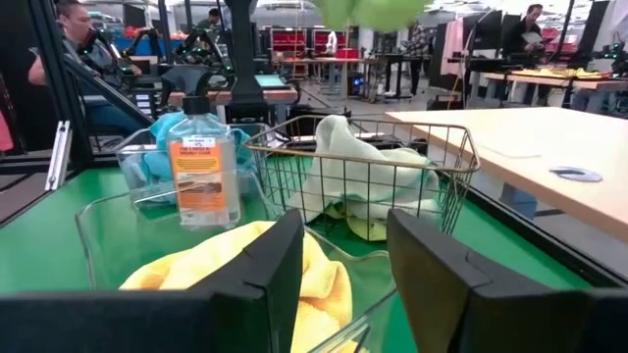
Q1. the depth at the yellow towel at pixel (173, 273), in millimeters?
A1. 204

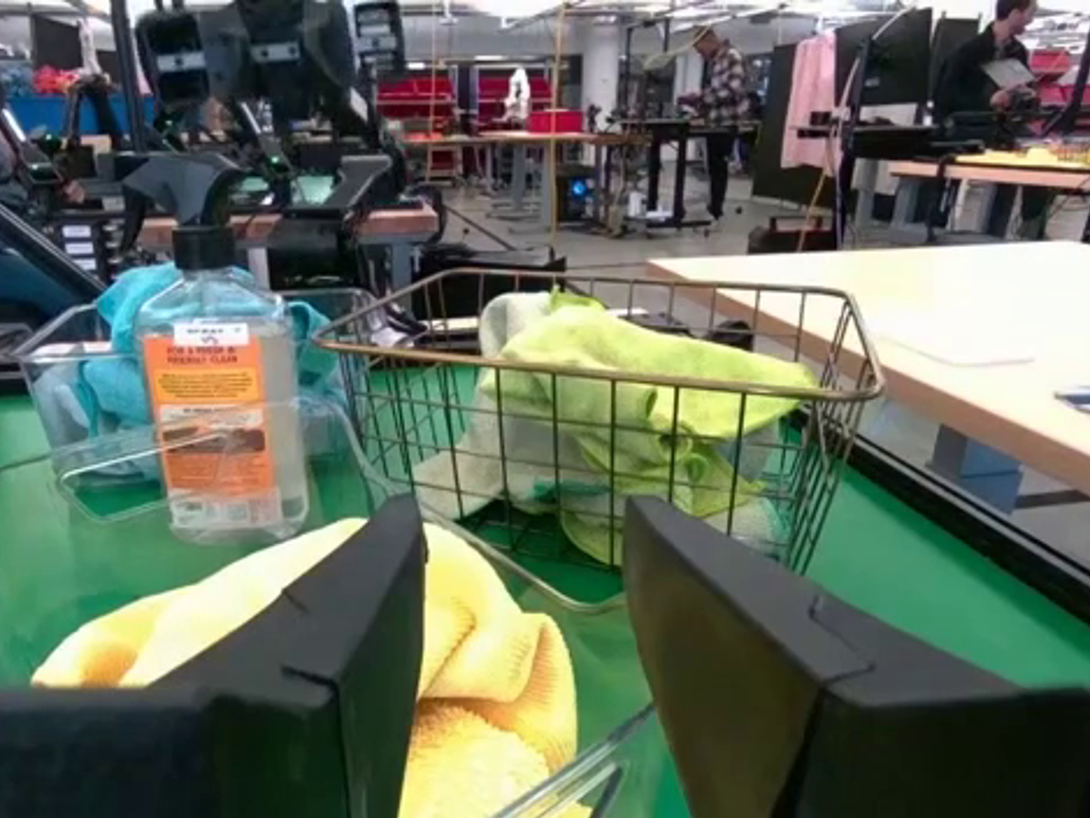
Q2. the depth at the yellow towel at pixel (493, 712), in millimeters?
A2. 222

